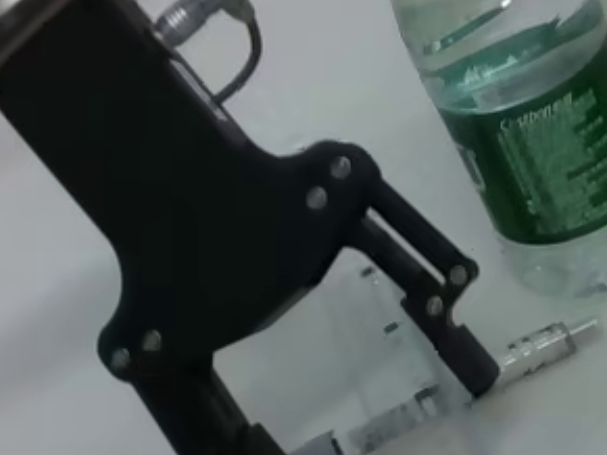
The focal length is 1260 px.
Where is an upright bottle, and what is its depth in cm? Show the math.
Location: (532, 65)
Edges: (425, 83), (604, 15)
Size in pixels = √((604 − 425)² + (83 − 15)²) = 191 px
Real size ≈ 5.7 cm
Depth = focal length × real size ÷ size in pixels = 1260 × 5.7 ÷ 191 = 37.6 cm
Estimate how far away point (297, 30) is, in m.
0.703
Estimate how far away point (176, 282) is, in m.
0.325
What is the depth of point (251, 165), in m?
0.319
